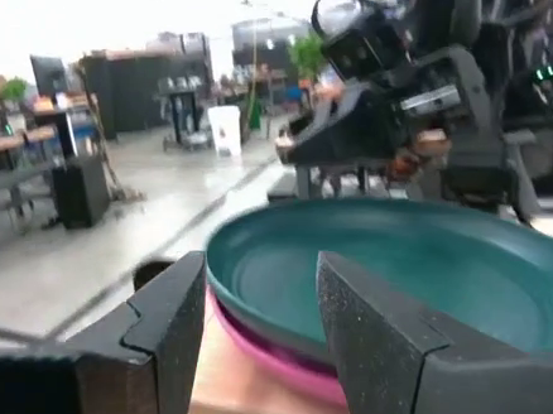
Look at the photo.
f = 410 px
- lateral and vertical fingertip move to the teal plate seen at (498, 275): Right: 13.2 cm; down: 5.6 cm
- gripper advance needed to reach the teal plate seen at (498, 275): 9.2 cm
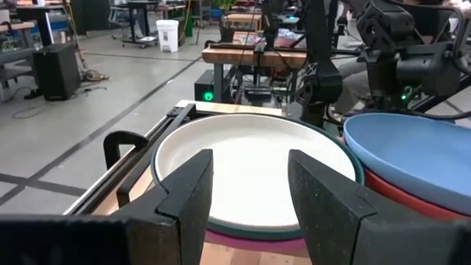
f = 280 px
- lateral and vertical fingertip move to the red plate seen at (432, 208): Right: 14.7 cm; down: 8.5 cm
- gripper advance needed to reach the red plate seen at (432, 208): 7.7 cm
